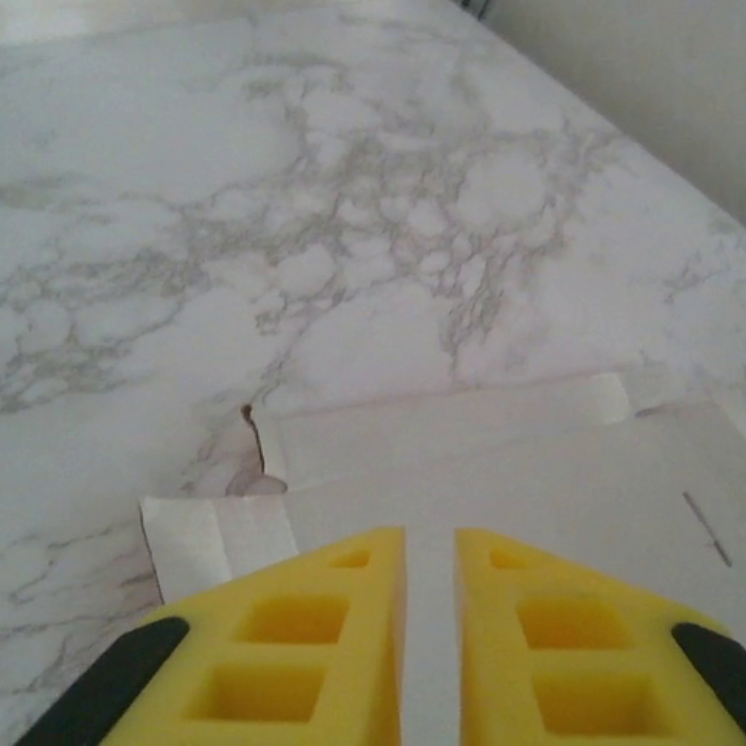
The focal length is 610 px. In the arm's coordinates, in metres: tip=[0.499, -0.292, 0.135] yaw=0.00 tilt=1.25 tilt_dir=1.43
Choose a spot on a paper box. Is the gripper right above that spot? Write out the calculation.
Paper box: at (552, 467)
Where the gripper would land: (276, 710)
Offset right in the picture ~ 0.109 m
Offset up in the picture ~ 0.110 m
Picture right, in the arm's axes = (cos(yaw), sin(yaw)) = (cos(0.00), sin(0.00)) = (1.000, 0.000)
Picture up, in the arm's axes = (-sin(yaw), cos(yaw)) = (0.000, 1.000)
Move = offset right * picture right + offset up * picture up = 0.109 * (1.000, 0.000) + 0.110 * (0.000, 1.000) = (0.109, 0.110) m
Target = tip + move = (0.499, -0.292) + (0.109, 0.110) = (0.608, -0.182) m
Distance to move = sqrt(0.109**2 + 0.110**2) = 0.155 m
Lined up (within 0.02 m)? 0.155 >= 0.02, so no
